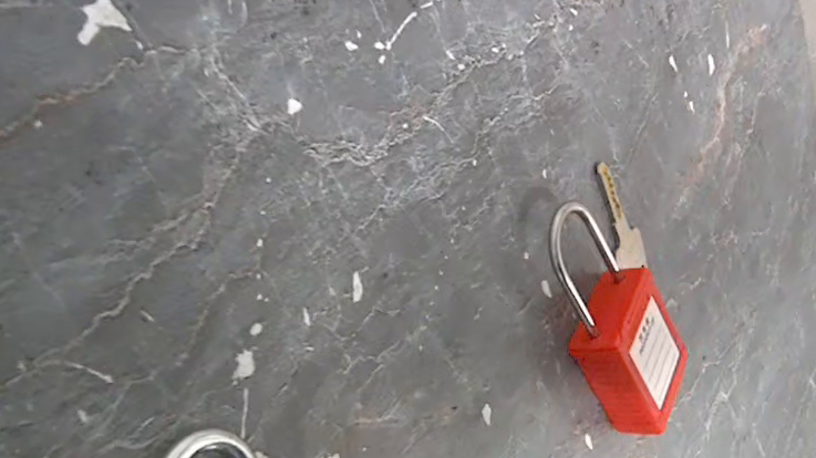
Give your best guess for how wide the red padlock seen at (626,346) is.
Something like 0.04 m.
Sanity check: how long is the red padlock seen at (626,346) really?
It's 0.08 m long.
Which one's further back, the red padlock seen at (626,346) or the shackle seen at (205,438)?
Probably the red padlock.
